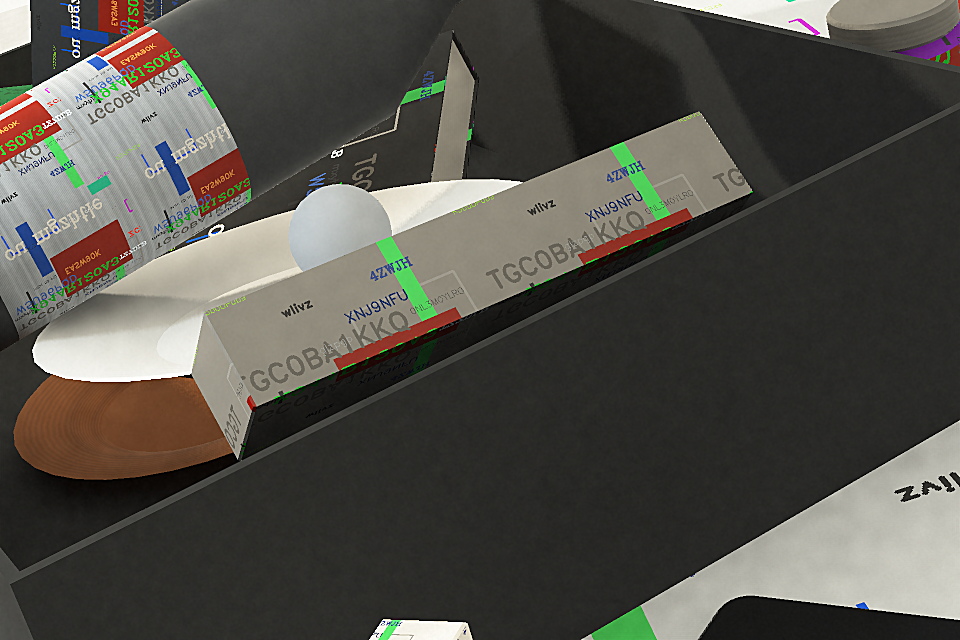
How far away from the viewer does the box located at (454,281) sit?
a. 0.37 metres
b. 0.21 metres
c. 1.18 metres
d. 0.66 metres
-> d
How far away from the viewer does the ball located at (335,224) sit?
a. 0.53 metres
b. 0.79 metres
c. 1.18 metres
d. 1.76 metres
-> b
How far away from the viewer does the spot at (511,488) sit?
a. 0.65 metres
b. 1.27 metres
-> a
